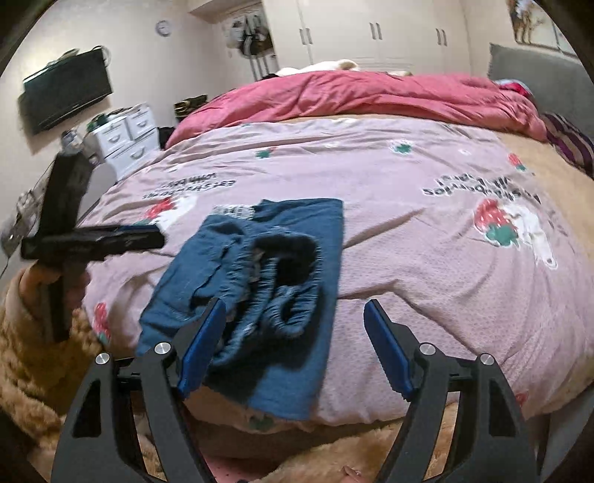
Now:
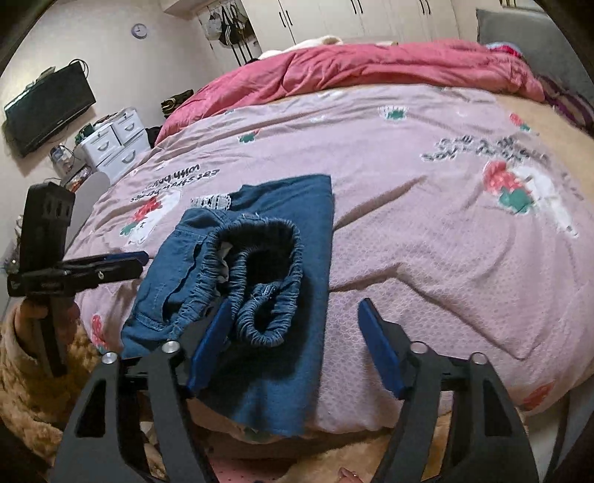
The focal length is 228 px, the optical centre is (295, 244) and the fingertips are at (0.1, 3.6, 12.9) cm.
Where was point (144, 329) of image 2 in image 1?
[166, 318]
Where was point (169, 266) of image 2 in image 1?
[193, 264]
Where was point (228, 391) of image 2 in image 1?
[242, 379]
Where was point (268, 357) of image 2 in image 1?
[284, 349]
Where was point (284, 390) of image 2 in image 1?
[296, 378]
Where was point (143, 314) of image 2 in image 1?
[166, 304]
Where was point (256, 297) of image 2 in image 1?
[281, 296]
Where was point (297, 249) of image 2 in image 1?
[318, 260]
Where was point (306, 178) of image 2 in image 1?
[321, 201]
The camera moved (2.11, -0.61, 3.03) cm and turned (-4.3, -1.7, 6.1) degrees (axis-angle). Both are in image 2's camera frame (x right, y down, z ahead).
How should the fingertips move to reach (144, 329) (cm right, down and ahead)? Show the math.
In image 1: (166, 318)
Lens distortion: too large to triangulate
Estimated depth ≈ 14.7 cm
Right of the camera ≈ -12.4 cm
Down from the camera ≈ 7.0 cm
Offset = (right, down, depth) - fingertips = (-12.4, 7.0, 14.7) - (0.1, 3.6, 12.9) = (-12.5, 3.4, 1.8) cm
Is that point where the fingertips would close? no
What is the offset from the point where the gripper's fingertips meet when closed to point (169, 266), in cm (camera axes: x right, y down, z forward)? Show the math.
In image 1: (193, 264)
Lens distortion: too large to triangulate
Estimated depth ≈ 17.9 cm
Right of the camera ≈ -11.2 cm
Down from the camera ≈ 1.9 cm
Offset = (right, down, depth) - fingertips = (-11.2, 1.9, 17.9) - (0.1, 3.6, 12.9) = (-11.3, -1.7, 5.0) cm
Is that point where the fingertips would close? no
